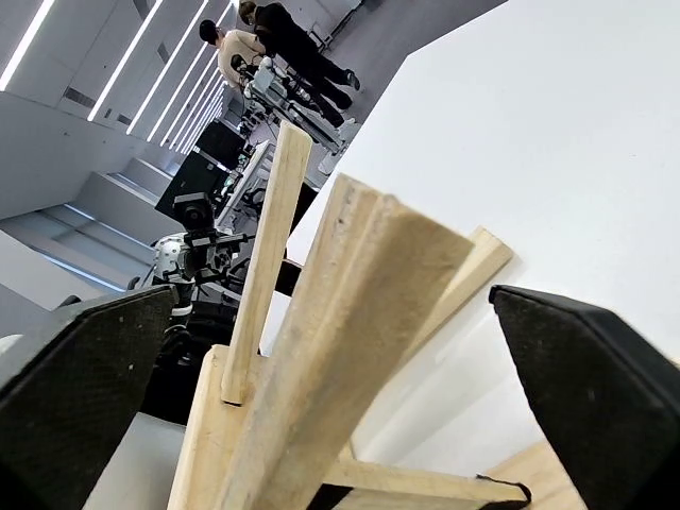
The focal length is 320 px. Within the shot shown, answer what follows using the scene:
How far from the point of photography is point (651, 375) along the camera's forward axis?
0.06 metres

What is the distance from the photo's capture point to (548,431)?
0.08 m

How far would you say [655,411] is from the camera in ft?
0.20

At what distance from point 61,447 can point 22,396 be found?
0.02 m

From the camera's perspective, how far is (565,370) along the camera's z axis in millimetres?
73

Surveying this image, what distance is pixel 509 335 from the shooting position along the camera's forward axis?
9.1cm

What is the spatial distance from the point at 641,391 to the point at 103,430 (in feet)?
0.39

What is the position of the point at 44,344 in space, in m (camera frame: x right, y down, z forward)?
(-0.060, 0.014, 0.066)

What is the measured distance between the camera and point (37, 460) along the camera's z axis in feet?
0.24

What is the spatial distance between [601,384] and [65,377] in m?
0.11

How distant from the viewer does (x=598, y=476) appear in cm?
7.1

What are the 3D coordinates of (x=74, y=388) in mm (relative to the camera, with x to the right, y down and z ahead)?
(-58, 25, 72)

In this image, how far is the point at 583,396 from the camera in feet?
0.23

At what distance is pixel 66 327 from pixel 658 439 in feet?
0.40

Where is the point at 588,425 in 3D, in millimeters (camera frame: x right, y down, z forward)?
(56, 33, 71)

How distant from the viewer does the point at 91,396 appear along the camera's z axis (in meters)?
0.07

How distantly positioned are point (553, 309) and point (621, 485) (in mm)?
39
